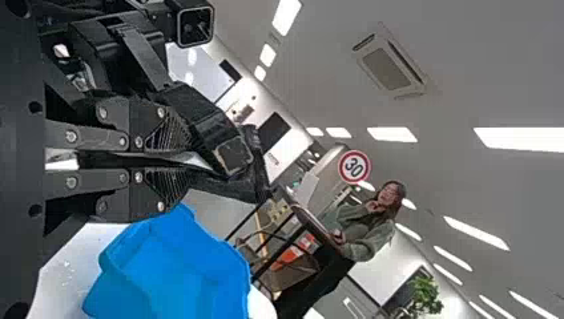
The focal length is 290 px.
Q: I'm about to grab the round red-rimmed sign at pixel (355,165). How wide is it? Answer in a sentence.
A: It's about 0.44 m across.
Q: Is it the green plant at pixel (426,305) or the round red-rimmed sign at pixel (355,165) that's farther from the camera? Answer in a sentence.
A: It would be the green plant.
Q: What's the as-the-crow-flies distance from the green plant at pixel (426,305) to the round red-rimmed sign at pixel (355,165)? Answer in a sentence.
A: They're about 4.71 m apart.
